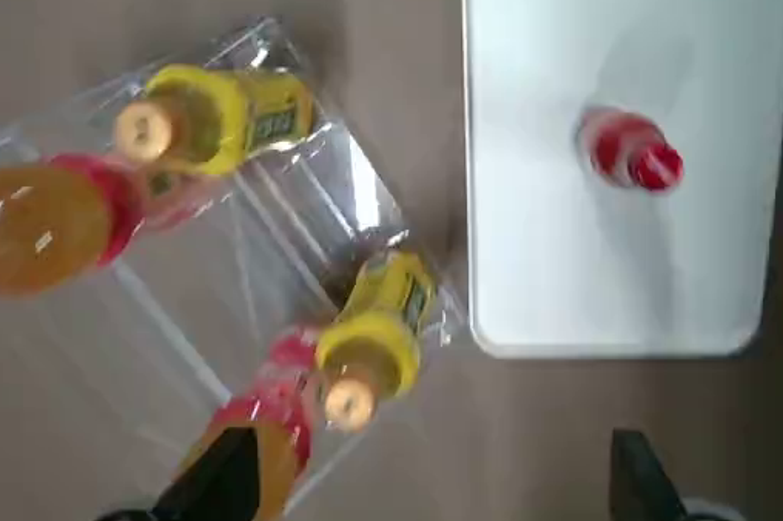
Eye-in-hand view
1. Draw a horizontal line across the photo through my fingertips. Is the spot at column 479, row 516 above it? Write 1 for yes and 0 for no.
0
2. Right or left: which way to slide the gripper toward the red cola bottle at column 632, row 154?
right
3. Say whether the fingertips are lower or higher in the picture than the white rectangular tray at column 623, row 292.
lower
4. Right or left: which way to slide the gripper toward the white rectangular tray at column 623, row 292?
right
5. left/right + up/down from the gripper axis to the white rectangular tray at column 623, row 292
145mm right and 45mm down
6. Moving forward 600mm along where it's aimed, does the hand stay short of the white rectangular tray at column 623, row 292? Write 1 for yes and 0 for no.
0
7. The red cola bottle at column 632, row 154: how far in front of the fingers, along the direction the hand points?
about 222mm
